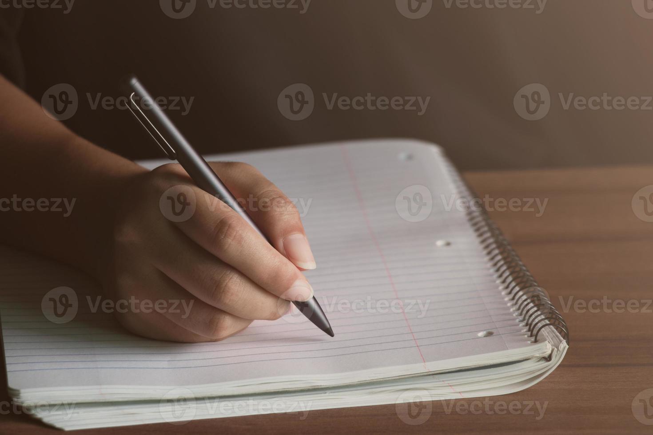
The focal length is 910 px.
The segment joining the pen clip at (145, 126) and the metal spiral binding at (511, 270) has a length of 0.191 m.
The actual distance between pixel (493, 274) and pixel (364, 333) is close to 0.081 m.
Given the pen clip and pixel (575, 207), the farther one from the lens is pixel (575, 207).
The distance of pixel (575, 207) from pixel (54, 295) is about 0.311 m.
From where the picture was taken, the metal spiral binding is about 0.451 m away.
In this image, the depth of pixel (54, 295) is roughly 0.431 m.
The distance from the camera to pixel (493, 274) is 0.454 m.
